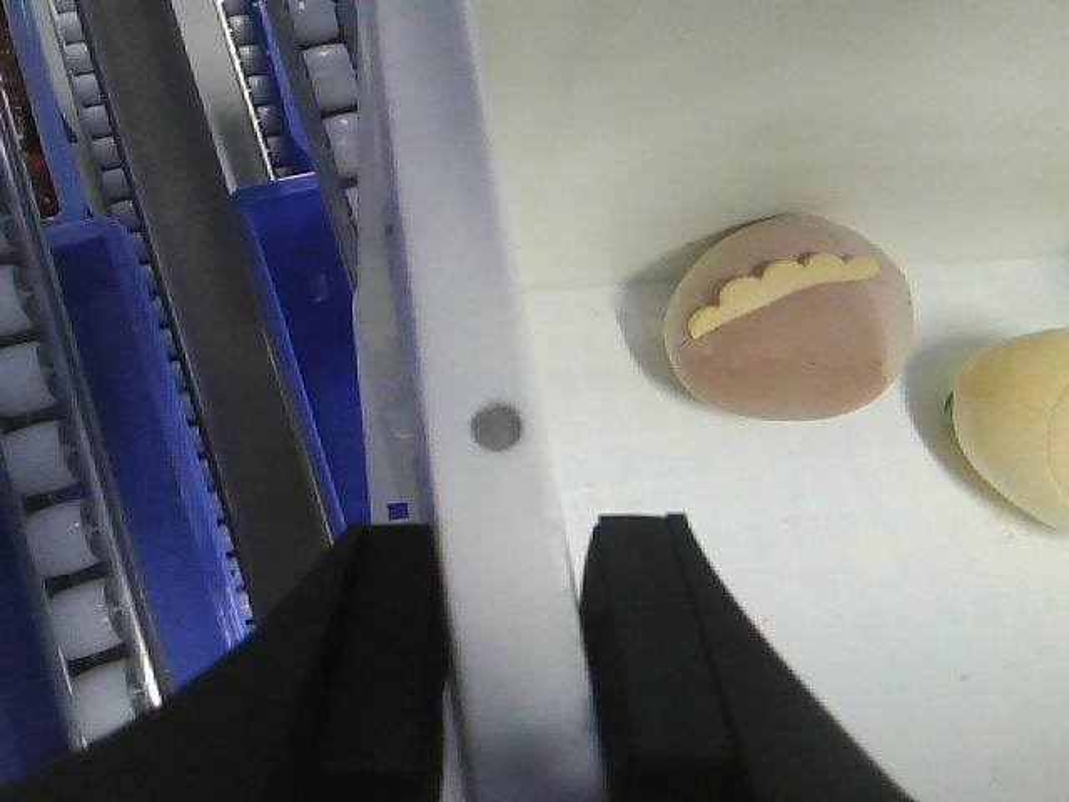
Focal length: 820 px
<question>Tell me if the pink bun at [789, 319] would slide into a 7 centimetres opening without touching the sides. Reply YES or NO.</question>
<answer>NO</answer>
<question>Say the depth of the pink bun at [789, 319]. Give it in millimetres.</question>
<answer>~292 millimetres</answer>
